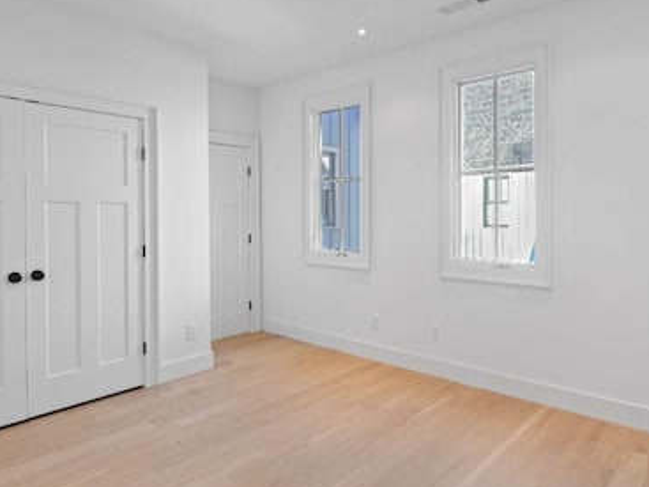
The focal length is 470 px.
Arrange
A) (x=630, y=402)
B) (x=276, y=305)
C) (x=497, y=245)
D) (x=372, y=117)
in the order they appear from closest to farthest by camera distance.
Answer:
(x=630, y=402)
(x=497, y=245)
(x=372, y=117)
(x=276, y=305)

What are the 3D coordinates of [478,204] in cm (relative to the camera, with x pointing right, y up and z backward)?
(124, 32, -364)

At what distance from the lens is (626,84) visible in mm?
2779

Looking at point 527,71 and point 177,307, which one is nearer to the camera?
point 527,71

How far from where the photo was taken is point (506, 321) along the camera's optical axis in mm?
3463

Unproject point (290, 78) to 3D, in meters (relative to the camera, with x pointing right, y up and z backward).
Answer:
(-0.34, 1.78, -4.91)

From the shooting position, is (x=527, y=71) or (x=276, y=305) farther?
(x=276, y=305)

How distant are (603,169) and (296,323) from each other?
11.0 ft

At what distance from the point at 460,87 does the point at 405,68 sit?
1.79 ft

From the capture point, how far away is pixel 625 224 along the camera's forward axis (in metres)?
2.87

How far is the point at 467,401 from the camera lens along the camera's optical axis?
11.2 feet

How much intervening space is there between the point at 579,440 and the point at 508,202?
5.33 ft

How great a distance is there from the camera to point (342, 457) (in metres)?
2.70

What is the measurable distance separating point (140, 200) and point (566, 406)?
11.4ft

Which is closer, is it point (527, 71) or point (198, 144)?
point (527, 71)

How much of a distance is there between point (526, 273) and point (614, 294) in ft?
1.90

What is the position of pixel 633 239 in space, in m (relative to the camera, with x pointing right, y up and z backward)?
(1.96, 0.03, -2.84)

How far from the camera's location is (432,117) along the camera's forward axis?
12.5 ft

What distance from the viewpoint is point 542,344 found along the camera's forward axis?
3.29m

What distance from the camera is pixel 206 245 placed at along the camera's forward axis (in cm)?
418

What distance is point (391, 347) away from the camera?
4236mm

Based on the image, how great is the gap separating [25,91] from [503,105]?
11.0 feet

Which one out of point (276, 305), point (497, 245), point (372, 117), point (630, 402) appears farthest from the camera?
point (276, 305)
